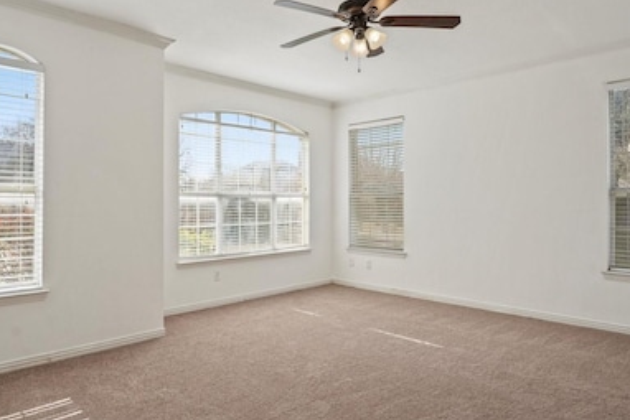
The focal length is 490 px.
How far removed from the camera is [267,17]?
3885mm

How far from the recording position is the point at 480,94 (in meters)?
5.75

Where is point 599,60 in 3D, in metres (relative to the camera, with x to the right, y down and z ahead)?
(2.70, -1.44, 4.92)

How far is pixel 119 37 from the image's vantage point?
4.05 meters

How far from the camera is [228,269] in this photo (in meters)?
5.83

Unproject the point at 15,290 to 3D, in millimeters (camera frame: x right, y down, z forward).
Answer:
(-2221, 597, 3470)

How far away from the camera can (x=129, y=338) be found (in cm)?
417

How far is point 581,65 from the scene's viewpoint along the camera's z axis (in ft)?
16.5

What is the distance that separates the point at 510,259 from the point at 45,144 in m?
4.73

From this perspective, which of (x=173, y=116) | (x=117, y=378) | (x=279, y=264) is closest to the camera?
(x=117, y=378)

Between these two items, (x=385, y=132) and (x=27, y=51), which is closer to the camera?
(x=27, y=51)

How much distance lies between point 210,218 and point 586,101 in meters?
4.09

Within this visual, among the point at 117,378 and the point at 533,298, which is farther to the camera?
the point at 533,298

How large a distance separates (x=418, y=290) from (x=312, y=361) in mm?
2824

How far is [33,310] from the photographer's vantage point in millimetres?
3572

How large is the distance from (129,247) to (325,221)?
3.53 meters

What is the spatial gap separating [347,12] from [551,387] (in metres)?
2.82

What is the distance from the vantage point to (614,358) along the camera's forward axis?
13.4ft

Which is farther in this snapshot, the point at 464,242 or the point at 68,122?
the point at 464,242

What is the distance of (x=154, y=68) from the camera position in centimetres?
432

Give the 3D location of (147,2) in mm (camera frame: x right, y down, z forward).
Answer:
(-1268, -1567, 3569)

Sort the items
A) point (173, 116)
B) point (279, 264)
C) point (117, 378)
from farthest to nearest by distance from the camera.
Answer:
point (279, 264), point (173, 116), point (117, 378)

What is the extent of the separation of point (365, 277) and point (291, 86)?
2.80m
